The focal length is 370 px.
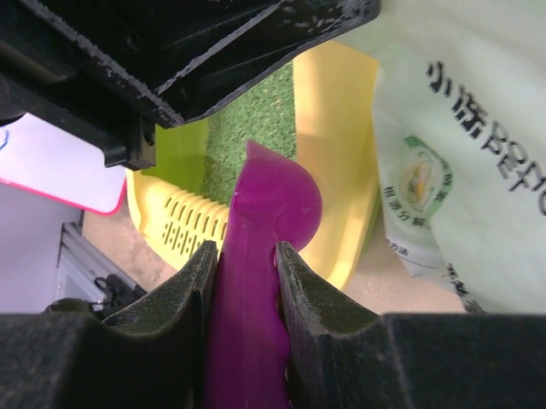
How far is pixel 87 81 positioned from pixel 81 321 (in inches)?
4.31

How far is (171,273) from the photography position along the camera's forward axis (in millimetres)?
513

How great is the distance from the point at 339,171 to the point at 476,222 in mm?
113

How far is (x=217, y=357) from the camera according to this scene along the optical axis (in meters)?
0.096

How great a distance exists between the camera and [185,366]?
0.068 metres

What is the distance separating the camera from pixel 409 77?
0.147 m

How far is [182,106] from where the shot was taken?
13.6cm

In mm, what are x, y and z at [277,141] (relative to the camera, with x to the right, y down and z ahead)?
(4, -62, 366)

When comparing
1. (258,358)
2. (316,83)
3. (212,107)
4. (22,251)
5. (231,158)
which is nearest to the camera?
(258,358)

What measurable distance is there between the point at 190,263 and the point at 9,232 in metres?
0.695

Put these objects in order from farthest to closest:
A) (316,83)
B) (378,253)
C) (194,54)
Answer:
(378,253) > (316,83) > (194,54)

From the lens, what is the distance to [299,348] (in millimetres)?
75

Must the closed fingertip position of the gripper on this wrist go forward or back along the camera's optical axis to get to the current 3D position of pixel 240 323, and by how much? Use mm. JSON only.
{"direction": "back", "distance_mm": 44}

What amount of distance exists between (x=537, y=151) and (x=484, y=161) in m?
0.025

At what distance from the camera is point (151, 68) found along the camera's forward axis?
0.119 m

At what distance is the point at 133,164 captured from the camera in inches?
5.19

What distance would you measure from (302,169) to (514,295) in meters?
0.113

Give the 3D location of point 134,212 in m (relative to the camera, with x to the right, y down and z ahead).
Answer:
(-0.147, 0.009, 0.384)

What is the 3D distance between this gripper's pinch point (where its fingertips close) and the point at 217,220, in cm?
18.7

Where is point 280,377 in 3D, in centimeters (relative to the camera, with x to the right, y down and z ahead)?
(0.2, 4.5, 9.4)

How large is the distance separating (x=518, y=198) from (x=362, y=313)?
0.213 feet

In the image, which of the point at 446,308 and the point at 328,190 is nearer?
the point at 328,190

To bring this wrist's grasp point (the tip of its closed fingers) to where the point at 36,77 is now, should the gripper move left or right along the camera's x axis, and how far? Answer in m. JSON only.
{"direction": "left", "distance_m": 0.052}

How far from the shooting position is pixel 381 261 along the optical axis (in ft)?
1.084

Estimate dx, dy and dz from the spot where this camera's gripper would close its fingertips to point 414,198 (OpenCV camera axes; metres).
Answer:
(0.073, -0.020, 0.019)

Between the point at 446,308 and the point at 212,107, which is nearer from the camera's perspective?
the point at 212,107
